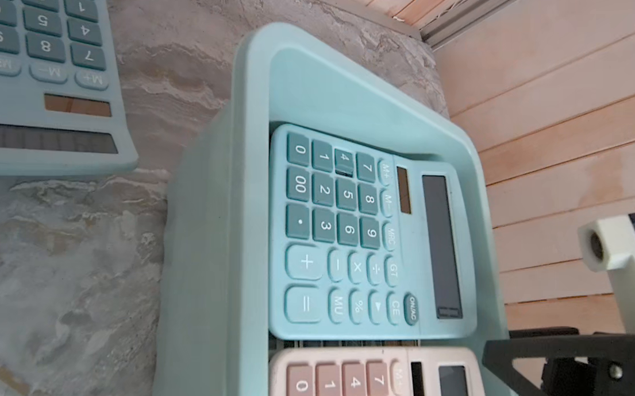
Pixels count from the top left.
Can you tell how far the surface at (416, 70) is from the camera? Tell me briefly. 0.572 m or so.
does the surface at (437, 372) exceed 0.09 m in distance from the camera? Yes
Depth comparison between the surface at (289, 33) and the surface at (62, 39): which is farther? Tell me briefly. The surface at (62, 39), by depth.
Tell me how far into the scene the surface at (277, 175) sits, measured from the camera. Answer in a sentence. It's about 0.205 m away.
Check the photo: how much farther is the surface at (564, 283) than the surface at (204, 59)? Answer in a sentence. The surface at (564, 283) is farther by 0.247 m.
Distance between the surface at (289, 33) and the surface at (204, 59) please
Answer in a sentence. I'd say 0.167 m.
